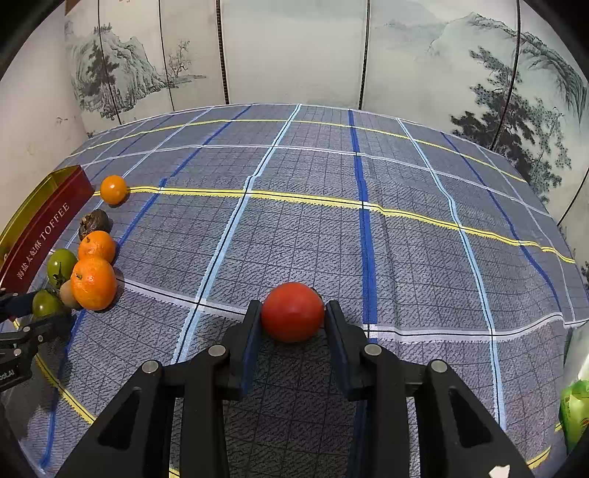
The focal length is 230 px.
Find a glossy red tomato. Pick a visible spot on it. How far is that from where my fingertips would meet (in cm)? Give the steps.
Where the fingertips would meet: pixel (294, 312), depth ≈ 12.9 cm
Glossy red tomato: pixel (291, 309), depth ≈ 10.1 cm
Forward = object depth − fingertip depth = 10.1 − 12.9 = -2.8 cm
Right of the fingertips ≈ -0.2 cm
Down from the fingertips ≈ -0.9 cm
Total distance = √(forward² + right² + down²) = √((-2.8)² + (-0.2)² + (-0.9)²) = 2.9 cm
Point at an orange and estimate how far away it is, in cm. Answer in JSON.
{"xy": [99, 244], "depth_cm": 13.2}
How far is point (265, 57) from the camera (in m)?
0.557
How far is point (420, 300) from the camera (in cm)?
12.9
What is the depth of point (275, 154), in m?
0.248
